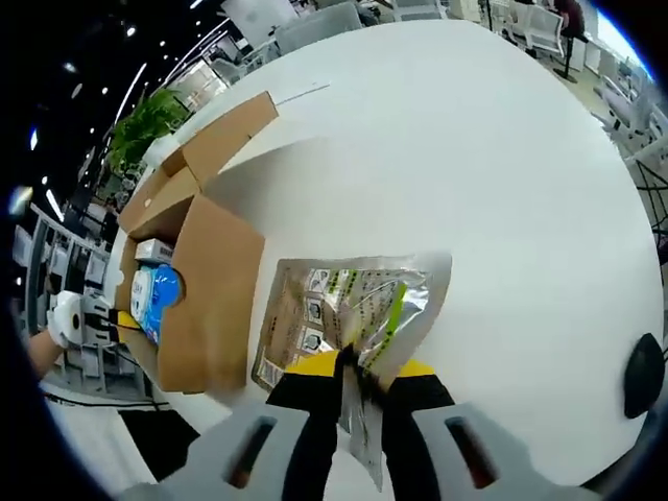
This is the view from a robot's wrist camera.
Has pixel (x=282, y=140) got more than 20 inches of space between it and the camera? True or false?
False
Determine whether pixel (x=172, y=171) is positioned farther from the camera than pixel (x=373, y=133). True or false?
True
Measure how far pixel (x=373, y=133) and pixel (x=496, y=148) are from each other. (Unit: inches)
5.3 inches
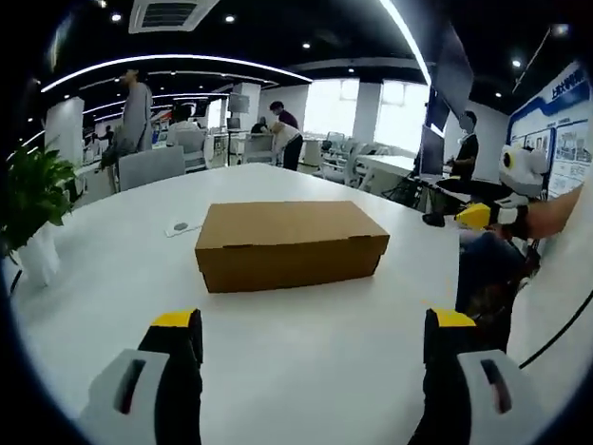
Has pixel (x=429, y=122) got more than 20 inches of space between it and the camera? True or false?
True
Determine whether pixel (x=383, y=111) is positioned farther from the camera than pixel (x=384, y=153). True or false?
True
Measure how far pixel (x=219, y=387) and pixel (x=383, y=111) are from each other. (Unit: inches)
206.4 inches
